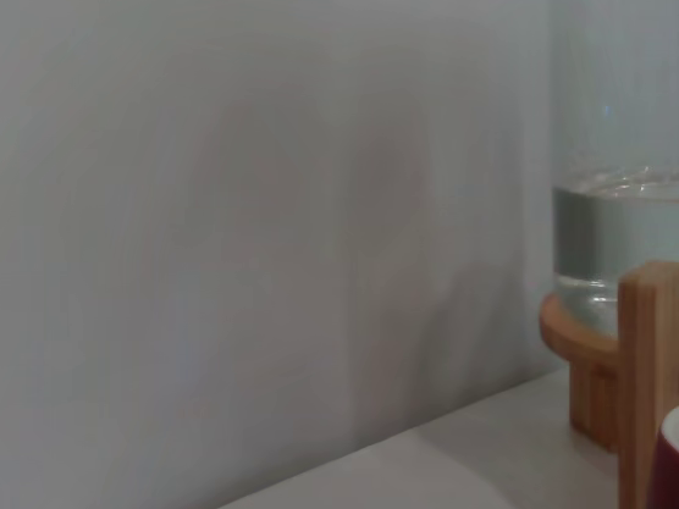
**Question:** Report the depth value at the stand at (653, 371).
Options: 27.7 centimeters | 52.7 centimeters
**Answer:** 27.7 centimeters

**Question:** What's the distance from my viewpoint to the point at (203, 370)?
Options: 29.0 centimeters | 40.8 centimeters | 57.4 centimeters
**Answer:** 40.8 centimeters

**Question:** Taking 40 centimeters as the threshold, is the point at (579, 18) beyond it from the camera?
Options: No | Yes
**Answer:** Yes

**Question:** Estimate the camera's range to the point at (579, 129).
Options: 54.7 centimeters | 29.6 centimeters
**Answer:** 54.7 centimeters

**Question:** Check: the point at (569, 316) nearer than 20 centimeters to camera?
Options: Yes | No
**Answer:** No

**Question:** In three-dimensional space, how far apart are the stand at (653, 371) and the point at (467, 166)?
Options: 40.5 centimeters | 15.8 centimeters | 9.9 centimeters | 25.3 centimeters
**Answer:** 25.3 centimeters

